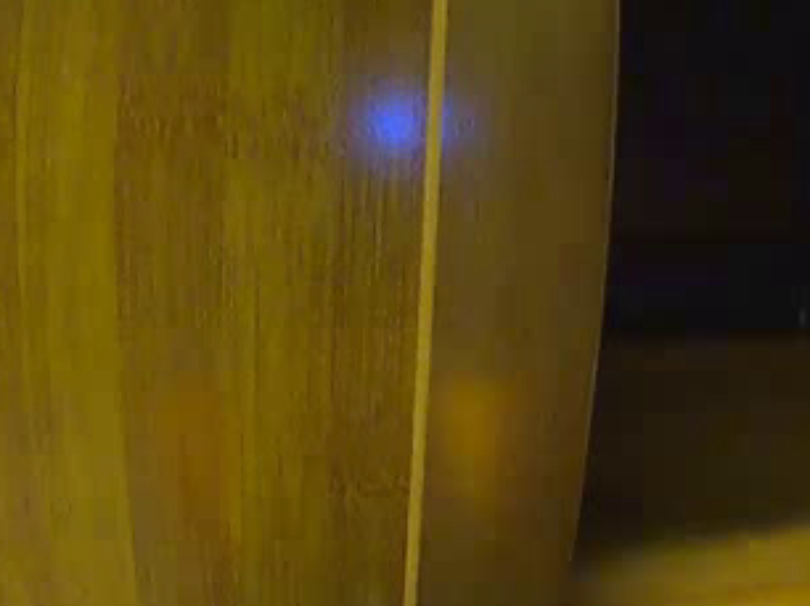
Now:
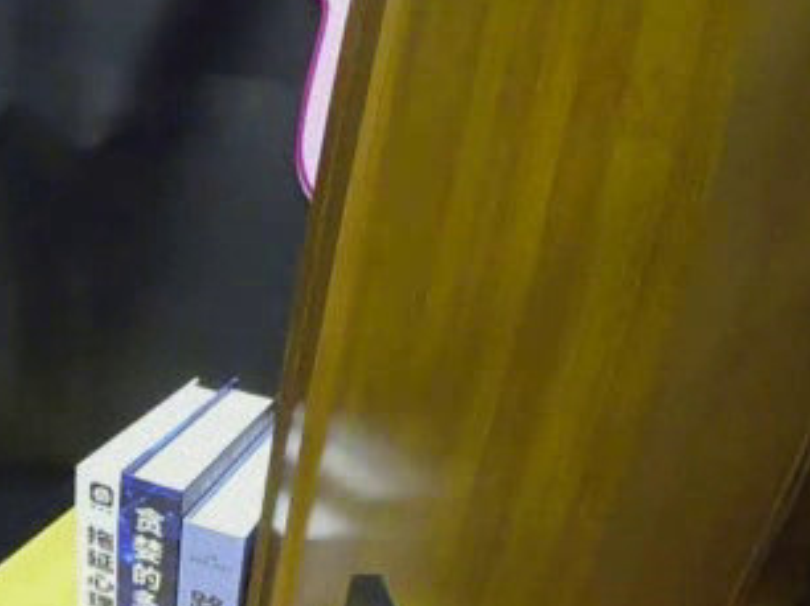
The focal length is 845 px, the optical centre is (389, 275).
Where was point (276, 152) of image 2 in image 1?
out of view
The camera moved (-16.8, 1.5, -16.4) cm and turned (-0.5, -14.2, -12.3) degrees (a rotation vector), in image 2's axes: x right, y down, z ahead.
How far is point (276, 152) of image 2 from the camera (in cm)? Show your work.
Same point in image 1: out of view, so can't triangulate
Depth by eye ≈ 71.6 cm
